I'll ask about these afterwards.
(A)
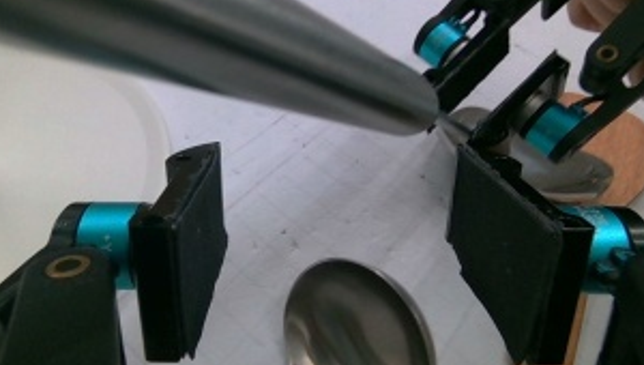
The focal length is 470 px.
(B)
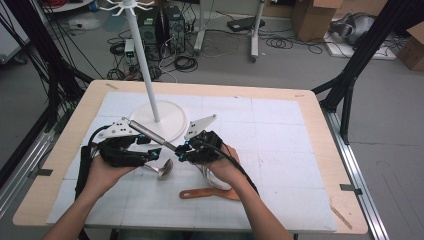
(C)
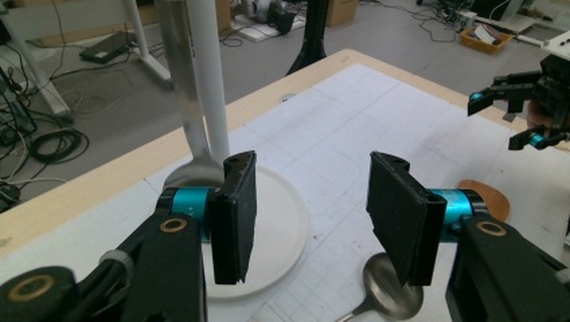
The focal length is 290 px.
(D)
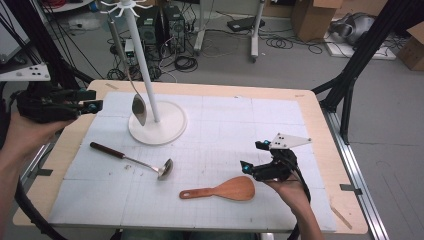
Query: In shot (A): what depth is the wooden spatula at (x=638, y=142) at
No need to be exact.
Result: 0.32 m
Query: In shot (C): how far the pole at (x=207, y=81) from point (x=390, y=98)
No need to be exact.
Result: 0.52 m
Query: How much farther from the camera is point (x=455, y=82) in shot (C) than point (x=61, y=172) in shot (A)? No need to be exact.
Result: 1.83 m
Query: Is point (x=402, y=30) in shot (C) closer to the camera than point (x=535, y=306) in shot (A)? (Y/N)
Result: N
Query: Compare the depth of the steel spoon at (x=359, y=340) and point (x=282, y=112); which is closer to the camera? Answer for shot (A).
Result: The steel spoon at (x=359, y=340)
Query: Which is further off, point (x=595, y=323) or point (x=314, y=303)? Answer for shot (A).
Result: Point (x=595, y=323)
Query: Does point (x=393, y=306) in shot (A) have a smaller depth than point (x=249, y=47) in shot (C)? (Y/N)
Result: Y
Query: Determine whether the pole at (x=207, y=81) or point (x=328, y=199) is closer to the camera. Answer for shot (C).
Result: The pole at (x=207, y=81)
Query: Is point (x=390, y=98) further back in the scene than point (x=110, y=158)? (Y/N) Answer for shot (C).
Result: N
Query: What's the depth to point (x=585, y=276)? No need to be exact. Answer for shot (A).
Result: 0.08 m
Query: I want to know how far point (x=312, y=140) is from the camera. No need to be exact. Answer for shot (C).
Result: 0.53 m
